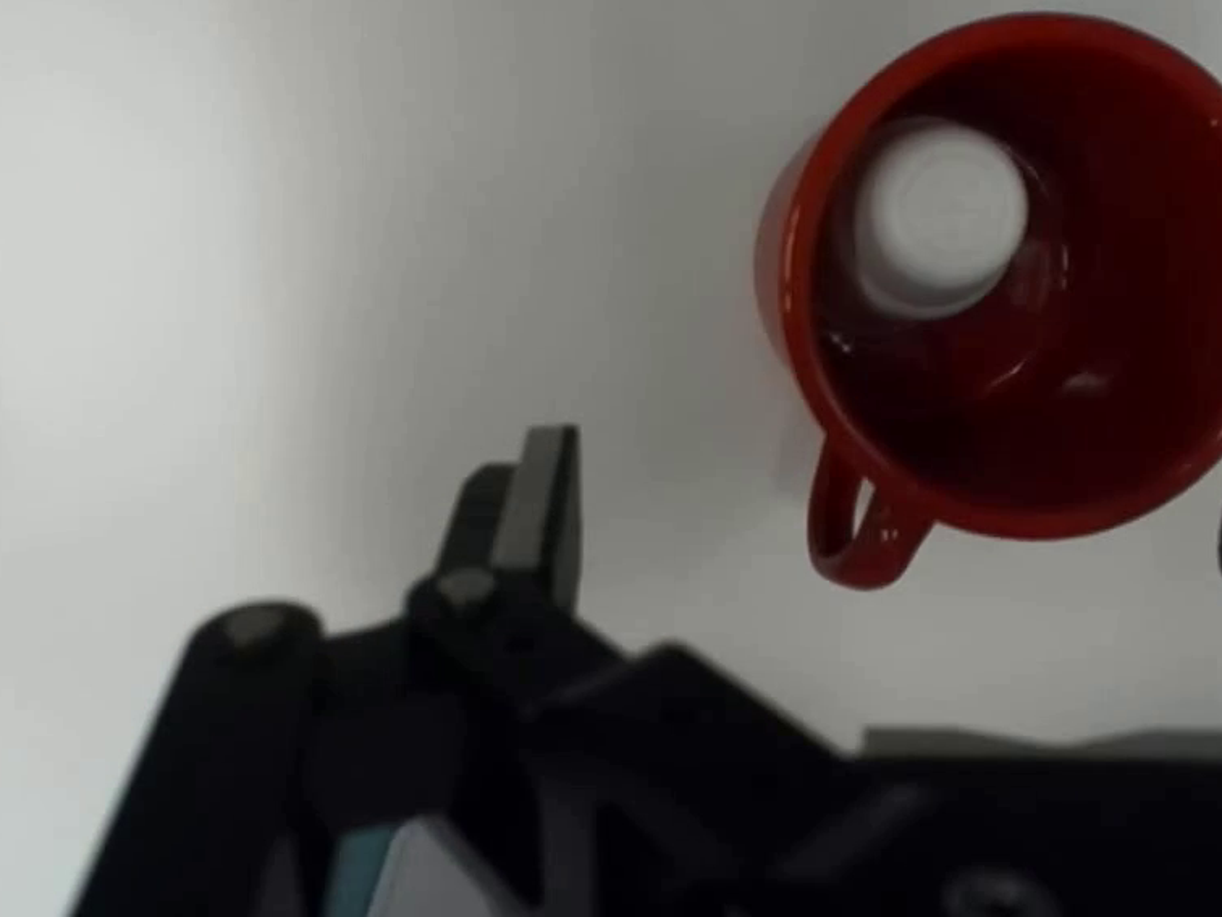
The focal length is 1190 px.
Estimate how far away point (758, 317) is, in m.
0.28
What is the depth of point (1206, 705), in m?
0.30
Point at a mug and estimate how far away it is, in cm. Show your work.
Location: (1153, 303)
Edge pixels: (962, 27), (1088, 533)
Size in pixels = √((1088 − 962)² + (533 − 27)²) = 521 px
True size ≈ 8.9 cm
Depth = focal length × true size / size in pixels = 1190 × 8.9 / 521 = 20.3 cm
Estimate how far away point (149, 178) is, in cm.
27.6
